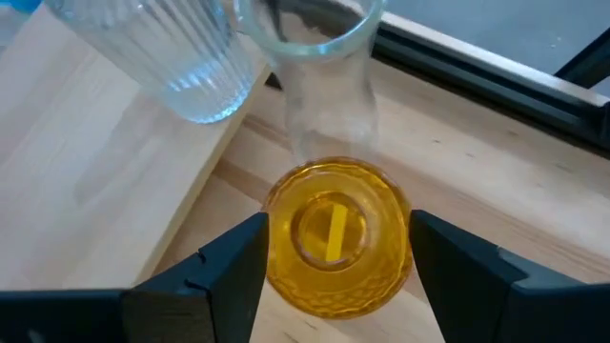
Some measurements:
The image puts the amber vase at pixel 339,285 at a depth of 4 inches.
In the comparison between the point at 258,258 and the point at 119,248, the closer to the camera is the point at 258,258.
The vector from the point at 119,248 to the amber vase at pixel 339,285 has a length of 6 inches.
